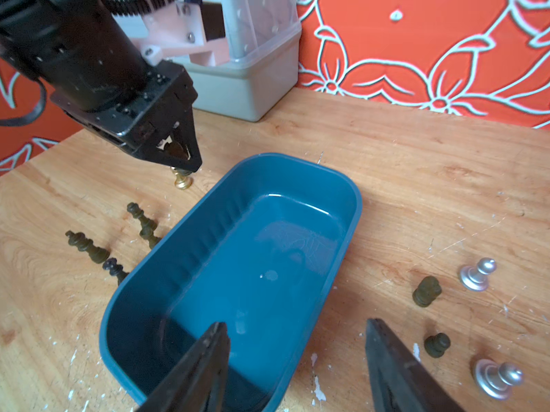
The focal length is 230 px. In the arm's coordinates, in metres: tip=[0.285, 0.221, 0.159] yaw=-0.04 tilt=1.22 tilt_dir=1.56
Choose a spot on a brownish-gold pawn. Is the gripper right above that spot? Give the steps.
Brownish-gold pawn: pixel (428, 290)
Where the gripper would land: (311, 387)
Offset right in the picture ≈ 0.112 m
Offset up in the picture ≈ 0.065 m
Picture right, in the arm's axes = (cos(yaw), sin(yaw)) = (cos(-0.04), sin(-0.04)) = (0.999, -0.040)
Picture up, in the arm's axes = (-sin(yaw), cos(yaw)) = (0.040, 0.999)
Move = offset right · picture right + offset up · picture up = 0.112 · (0.999, -0.040) + 0.065 · (0.040, 0.999) = (0.114, 0.060) m
New position = tip + move = (0.285, 0.221) + (0.114, 0.060) = (0.399, 0.281) m
Length of the move = √(0.114² + 0.060²) = 0.129 m
Lined up (within 0.02 m)? 0.129 ≥ 0.02, so no
